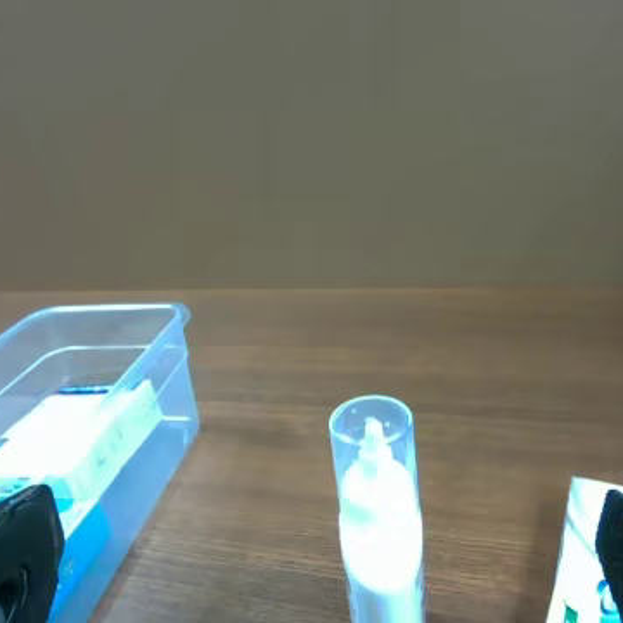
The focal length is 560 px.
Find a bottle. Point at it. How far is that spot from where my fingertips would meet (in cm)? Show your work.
Where the fingertips would meet: at (343, 515), depth ≈ 9.5 cm
Bottle: at (371, 421), depth ≈ 19.3 cm
Forward = object depth - fingertip depth = 19.3 - 9.5 = 9.8 cm
Right of the fingertips ≈ 0.9 cm
Down from the fingertips ≈ 0.3 cm
Straight-line distance = √(forward² + right² + down²) = √(9.8² + 0.9² + 0.3²) = 9.8 cm
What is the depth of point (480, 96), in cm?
51.2
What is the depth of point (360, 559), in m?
0.197
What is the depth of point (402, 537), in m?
0.196
